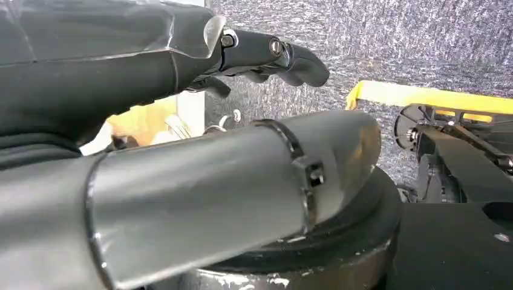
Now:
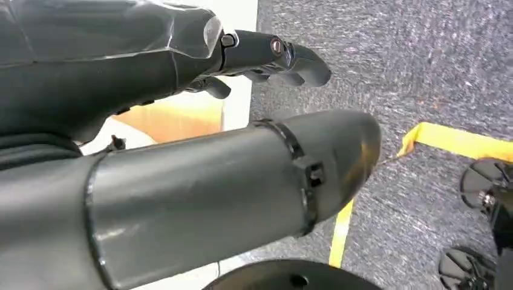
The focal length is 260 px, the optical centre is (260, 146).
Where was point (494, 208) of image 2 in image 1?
[418, 139]
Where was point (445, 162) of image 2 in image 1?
[382, 114]
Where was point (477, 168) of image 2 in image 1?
[406, 113]
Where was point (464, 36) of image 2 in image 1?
[389, 0]
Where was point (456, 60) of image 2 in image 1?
[384, 21]
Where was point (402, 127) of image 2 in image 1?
[345, 87]
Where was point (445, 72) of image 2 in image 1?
[377, 33]
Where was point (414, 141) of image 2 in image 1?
[356, 98]
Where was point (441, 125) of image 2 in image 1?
[376, 81]
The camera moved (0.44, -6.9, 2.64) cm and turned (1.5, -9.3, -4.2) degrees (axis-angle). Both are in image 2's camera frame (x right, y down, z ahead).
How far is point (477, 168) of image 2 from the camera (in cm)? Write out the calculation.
Same point in image 1: (406, 113)
Lens distortion: small
With the camera's turn undone = (406, 113) rotated by (-1.5, 9.3, 4.2) degrees = (469, 130)
Shift in y = 130 − 168 = -38 px
Pixels from centre = 130 − 146 = -16 px
Depth = (focal length × move down − pixels from centre × move ahead) ÷ shift = (260 × (-6.9) − (-16) × 2.64) ÷ (-38) = (-1794 − (-42.24)) ÷ (-38) = -1751.76 ÷ (-38) = 46.1 cm
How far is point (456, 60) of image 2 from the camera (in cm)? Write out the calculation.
Same point in image 1: (384, 21)
Lens distortion: small
With the camera's turn undone = (384, 21) rotated by (-1.5, 9.3, 4.2) degrees = (448, 29)
Shift in y = 29 − 60 = -31 px
Pixels from centre = 29 − 146 = -117 px
Depth = (focal length × move down − pixels from centre × move ahead) ÷ shift = (260 × (-6.9) − (-117) × 2.64) ÷ (-31) = (-1794 − (-308.88)) ÷ (-31) = -1485.12 ÷ (-31) = 47.9 cm
